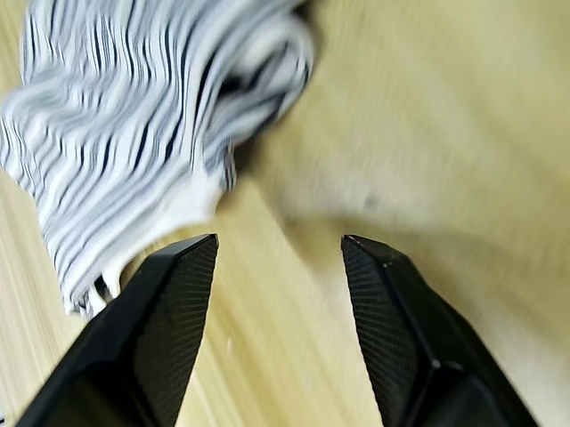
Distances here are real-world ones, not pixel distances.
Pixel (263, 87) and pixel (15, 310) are 0.510 m apart.
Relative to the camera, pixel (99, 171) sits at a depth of 0.178 m.
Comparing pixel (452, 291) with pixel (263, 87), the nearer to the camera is pixel (452, 291).
